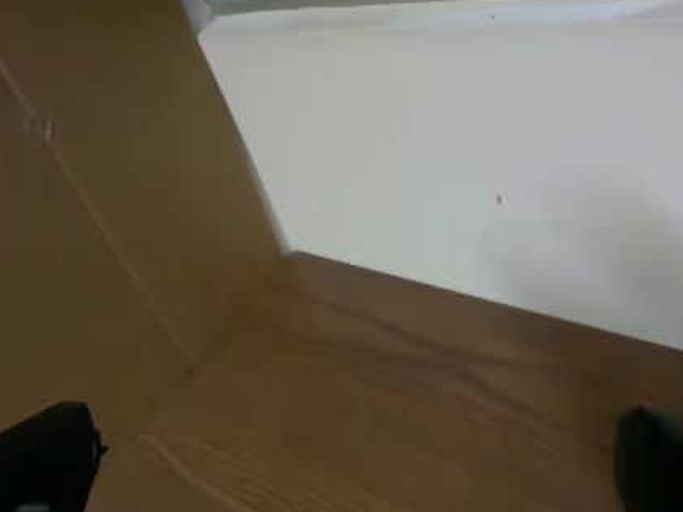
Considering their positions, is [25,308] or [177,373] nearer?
[25,308]

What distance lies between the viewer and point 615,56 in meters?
0.39

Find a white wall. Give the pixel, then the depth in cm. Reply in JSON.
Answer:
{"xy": [565, 164], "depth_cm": 47.2}

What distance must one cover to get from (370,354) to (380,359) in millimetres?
16

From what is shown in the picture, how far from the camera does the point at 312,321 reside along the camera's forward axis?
73.0 cm

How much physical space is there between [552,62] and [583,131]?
6.6cm

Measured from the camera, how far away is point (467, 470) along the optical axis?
20.69 inches

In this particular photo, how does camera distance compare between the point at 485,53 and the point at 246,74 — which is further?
the point at 246,74

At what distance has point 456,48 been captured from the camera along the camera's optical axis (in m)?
0.46

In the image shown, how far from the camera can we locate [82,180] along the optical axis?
0.56 meters

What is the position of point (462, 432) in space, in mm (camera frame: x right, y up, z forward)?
(127, -185, 555)

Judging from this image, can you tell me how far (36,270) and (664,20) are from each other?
1.936ft

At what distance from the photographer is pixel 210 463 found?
0.61 meters

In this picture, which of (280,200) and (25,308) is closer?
(25,308)

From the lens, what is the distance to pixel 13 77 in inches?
19.37

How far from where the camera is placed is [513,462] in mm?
518

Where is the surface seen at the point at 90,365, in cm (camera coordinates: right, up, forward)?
(-28.5, -12.5, 61.1)

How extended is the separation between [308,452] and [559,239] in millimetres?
352
